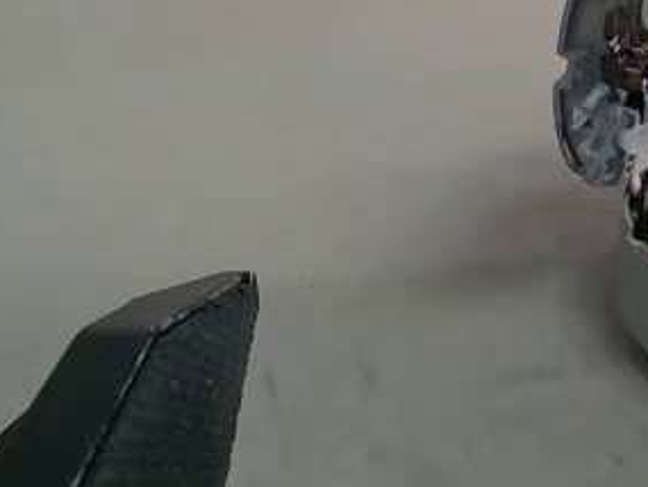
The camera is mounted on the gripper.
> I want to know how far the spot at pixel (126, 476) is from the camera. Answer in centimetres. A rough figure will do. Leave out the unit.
7
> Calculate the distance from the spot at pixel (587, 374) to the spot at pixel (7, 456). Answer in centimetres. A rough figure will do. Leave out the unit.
16
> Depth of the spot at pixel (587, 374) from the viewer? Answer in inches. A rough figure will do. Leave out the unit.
8
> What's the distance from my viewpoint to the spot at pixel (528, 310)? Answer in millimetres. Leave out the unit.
231
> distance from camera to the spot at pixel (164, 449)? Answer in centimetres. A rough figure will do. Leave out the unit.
8
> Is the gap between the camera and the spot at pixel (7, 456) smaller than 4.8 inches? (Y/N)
Y.
